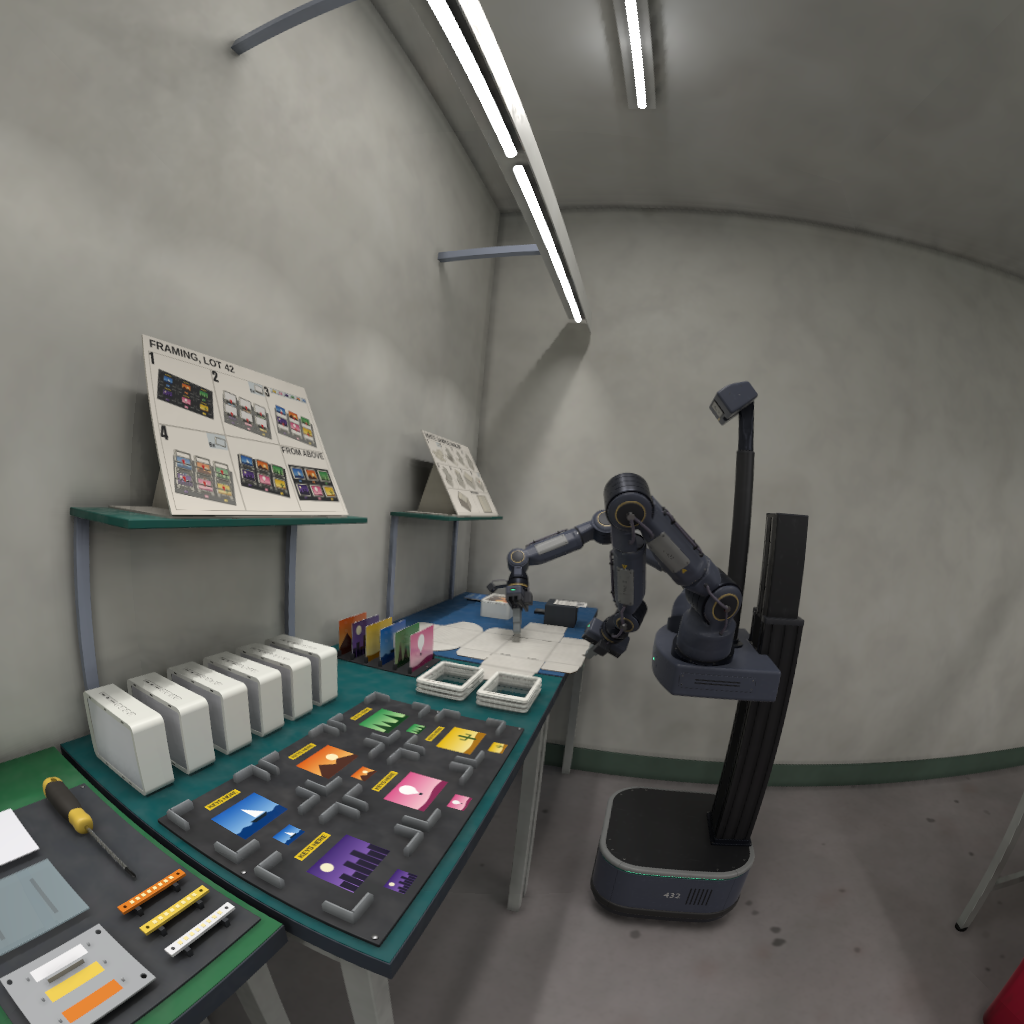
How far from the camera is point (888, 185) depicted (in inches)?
50.76

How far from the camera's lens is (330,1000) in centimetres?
68.1

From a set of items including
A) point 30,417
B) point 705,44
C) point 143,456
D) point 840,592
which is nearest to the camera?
point 30,417

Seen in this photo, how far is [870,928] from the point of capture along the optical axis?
804 mm

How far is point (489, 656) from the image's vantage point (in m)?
1.257

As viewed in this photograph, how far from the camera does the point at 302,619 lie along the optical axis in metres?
1.085

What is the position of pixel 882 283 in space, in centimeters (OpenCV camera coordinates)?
(177.2, -109.3, 167.0)

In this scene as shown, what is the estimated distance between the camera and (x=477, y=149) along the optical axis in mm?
1656

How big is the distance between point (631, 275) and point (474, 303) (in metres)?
0.732

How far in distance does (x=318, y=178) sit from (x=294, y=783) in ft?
4.077

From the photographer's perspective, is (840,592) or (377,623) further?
(840,592)

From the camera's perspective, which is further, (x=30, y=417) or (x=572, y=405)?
(x=572, y=405)

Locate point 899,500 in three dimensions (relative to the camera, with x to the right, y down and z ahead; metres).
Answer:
(1.716, -0.051, 1.679)

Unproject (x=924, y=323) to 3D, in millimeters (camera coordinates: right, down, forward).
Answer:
(1976, -903, 1613)

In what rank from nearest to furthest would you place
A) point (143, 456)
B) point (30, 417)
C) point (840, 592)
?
1. point (30, 417)
2. point (143, 456)
3. point (840, 592)

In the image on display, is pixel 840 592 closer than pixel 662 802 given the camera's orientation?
No

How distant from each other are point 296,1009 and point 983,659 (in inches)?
117.82

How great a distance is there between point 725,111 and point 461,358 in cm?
145.8

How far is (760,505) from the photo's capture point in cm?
186.3

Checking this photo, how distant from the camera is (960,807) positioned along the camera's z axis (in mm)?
1243

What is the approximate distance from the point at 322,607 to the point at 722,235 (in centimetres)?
225.4

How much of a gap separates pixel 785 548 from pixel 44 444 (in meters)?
1.531

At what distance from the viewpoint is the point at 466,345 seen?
6.403 ft
